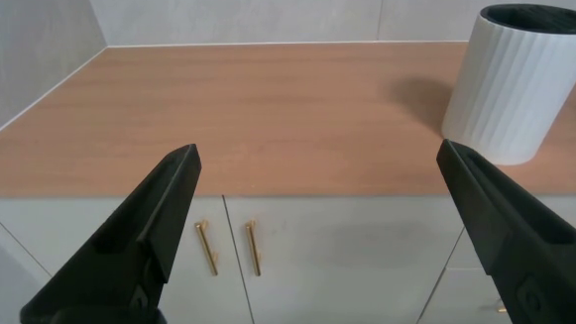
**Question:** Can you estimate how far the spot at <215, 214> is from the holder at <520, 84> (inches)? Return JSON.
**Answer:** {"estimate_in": 18.5}

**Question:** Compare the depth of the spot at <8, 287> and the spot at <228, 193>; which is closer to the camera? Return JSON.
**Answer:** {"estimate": "spot at <228, 193>"}

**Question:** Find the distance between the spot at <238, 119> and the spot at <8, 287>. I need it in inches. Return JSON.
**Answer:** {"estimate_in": 21.4}

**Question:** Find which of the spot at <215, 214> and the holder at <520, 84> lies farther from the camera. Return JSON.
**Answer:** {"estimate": "spot at <215, 214>"}

